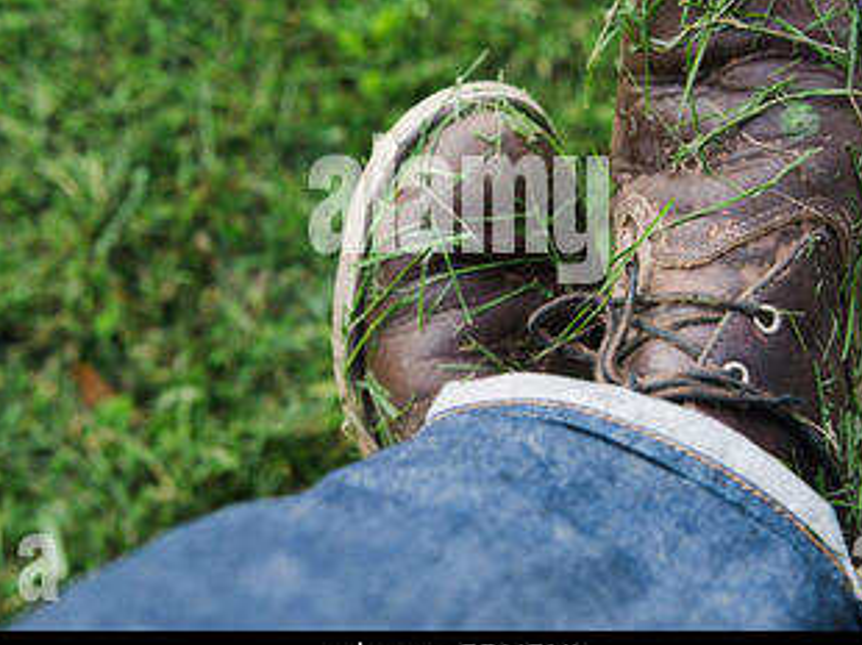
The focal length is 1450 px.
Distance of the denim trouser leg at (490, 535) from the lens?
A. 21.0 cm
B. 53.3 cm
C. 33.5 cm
B
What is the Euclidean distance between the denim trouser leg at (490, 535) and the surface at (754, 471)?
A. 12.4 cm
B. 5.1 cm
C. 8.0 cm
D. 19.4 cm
A
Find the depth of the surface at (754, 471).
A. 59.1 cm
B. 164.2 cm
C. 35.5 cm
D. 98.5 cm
A
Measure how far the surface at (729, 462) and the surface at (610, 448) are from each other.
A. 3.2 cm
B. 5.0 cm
B
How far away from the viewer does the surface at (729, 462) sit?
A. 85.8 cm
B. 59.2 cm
B
